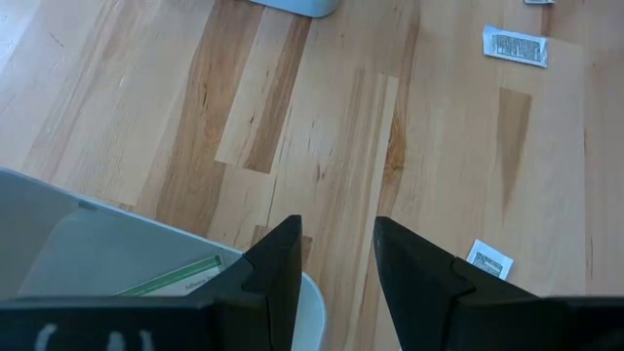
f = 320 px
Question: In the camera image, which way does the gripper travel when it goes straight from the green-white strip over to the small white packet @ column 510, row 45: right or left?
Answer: Right

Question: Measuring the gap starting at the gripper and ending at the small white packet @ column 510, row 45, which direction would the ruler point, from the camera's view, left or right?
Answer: Right

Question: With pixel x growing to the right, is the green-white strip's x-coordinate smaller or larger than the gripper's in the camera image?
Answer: Smaller

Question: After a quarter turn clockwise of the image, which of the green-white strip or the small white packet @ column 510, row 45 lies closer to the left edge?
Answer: The green-white strip

